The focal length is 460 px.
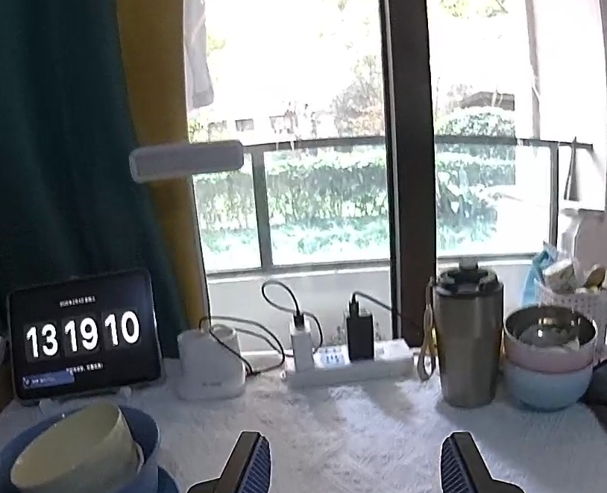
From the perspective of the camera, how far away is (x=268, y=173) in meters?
2.22

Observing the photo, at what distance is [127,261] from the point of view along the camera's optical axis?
68.9 cm

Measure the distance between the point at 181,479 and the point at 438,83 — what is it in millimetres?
2166

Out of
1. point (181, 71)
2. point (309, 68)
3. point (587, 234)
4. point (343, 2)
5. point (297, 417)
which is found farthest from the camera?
point (587, 234)

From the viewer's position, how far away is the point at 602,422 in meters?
0.43

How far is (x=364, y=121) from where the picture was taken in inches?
85.21

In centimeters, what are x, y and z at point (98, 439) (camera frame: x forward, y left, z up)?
(35.2, 18.7, -16.2)

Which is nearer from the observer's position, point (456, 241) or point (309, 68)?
point (309, 68)

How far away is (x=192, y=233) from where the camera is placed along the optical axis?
68.5 cm

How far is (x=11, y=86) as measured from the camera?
1.974 feet

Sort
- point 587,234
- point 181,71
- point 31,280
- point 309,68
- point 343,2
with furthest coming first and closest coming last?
point 587,234
point 309,68
point 343,2
point 31,280
point 181,71

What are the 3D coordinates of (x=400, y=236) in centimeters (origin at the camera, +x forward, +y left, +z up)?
(78.1, -16.7, 2.0)

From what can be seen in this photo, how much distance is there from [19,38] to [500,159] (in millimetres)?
2196

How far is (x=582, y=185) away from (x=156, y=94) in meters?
2.31

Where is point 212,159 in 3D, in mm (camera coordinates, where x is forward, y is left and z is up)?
(603, 123, 118)

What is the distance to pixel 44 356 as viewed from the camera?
2.011ft

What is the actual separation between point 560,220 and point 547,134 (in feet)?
1.54

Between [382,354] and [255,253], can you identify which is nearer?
[382,354]

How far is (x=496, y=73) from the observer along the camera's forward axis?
6.920 ft

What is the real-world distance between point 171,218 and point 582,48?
2327 mm

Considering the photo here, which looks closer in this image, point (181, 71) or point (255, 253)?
point (181, 71)

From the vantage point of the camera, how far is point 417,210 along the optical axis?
2.479ft

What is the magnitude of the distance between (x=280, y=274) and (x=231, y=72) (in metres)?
1.04
